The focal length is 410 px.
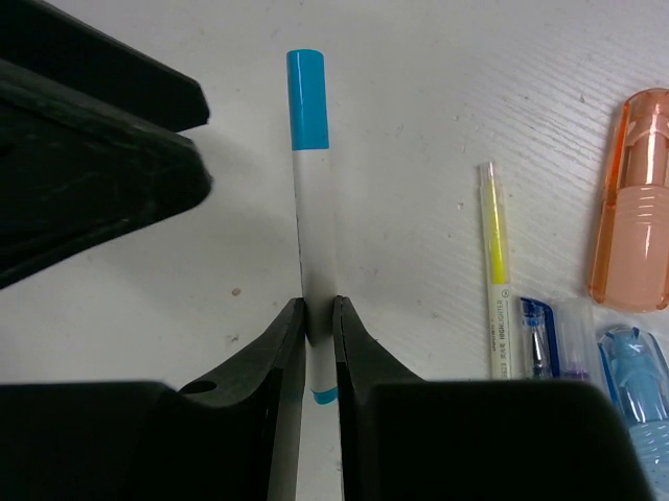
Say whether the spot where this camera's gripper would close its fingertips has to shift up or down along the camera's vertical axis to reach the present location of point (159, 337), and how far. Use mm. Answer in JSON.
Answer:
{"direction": "down", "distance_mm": 31}

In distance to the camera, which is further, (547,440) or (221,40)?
(221,40)

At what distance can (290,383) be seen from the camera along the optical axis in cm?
9.4

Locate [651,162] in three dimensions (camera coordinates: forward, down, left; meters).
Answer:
(0.152, -0.034, -0.118)

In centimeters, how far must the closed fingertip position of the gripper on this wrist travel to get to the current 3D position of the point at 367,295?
5.9

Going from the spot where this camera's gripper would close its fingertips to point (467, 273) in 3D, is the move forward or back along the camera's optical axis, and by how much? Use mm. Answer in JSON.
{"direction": "forward", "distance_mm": 39}

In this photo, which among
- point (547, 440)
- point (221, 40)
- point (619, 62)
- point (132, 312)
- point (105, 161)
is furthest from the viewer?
point (132, 312)

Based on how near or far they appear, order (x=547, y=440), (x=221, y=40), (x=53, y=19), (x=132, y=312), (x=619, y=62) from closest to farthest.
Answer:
(x=547, y=440)
(x=53, y=19)
(x=619, y=62)
(x=221, y=40)
(x=132, y=312)

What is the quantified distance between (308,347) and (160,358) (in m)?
0.143

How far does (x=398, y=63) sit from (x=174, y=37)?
127 mm

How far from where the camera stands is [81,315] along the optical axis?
0.870 ft

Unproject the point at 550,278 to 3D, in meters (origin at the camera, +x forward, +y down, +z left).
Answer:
(0.178, 0.011, -0.093)

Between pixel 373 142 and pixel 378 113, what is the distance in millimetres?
14

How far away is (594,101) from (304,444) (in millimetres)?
214

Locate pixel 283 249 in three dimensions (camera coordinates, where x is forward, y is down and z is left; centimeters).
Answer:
(21.6, -0.2, 2.7)

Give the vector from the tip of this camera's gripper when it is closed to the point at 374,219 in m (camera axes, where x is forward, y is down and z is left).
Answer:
(0.050, -0.035, -0.024)

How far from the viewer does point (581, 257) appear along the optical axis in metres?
0.173

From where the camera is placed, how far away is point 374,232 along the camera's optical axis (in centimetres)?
20.0

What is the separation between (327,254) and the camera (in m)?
0.140

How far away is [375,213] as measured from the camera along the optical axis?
0.199 m

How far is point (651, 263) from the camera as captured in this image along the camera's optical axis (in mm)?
154

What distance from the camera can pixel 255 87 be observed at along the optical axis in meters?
0.212

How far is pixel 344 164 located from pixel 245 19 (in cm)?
9.2

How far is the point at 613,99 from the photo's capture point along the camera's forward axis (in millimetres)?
164

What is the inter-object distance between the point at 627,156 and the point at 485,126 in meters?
0.055

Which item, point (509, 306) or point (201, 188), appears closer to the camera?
point (201, 188)
